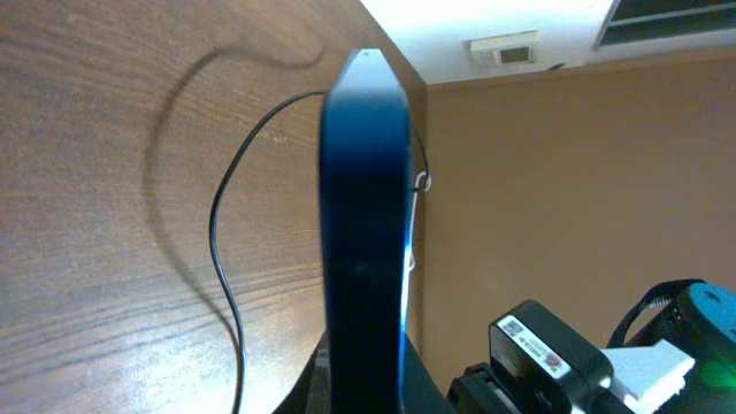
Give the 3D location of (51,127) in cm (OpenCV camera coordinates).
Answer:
(-17.3, -4.4, 20.2)

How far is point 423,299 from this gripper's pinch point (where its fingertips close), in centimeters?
90.9

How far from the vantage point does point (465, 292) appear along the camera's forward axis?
3.079 feet

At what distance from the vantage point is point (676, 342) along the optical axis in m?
0.184

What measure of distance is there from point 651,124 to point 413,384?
1007mm

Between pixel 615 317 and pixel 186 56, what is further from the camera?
pixel 615 317

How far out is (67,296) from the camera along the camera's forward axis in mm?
210

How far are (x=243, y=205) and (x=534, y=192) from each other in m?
0.756

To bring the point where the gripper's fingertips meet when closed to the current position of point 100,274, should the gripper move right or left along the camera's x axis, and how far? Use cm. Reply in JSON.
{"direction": "left", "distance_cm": 16.3}

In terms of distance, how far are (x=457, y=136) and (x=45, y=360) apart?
910 millimetres

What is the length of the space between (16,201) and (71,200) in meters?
0.025

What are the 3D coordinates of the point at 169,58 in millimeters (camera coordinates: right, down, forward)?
(-144, -109, 269)

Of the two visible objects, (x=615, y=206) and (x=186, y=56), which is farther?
(x=615, y=206)

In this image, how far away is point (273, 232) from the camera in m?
0.384

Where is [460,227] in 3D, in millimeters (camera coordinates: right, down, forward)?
(234, 49, 950)

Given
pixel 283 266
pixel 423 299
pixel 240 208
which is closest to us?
pixel 240 208

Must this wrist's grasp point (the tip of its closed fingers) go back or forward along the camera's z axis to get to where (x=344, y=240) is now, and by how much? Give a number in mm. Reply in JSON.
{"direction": "back", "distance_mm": 50}

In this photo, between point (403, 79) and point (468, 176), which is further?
point (468, 176)

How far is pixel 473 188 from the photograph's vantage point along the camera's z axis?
37.26 inches

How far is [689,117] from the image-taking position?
0.801m

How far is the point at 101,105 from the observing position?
0.741 feet

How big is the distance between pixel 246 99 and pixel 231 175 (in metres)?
0.074

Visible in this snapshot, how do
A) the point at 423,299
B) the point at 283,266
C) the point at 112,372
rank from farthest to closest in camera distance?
the point at 423,299
the point at 283,266
the point at 112,372

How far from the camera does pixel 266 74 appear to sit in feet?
1.217

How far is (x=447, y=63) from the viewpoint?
0.832 meters

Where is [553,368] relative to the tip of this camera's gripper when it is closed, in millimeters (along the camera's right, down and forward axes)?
(69, 26, 42)

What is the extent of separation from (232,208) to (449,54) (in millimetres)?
624
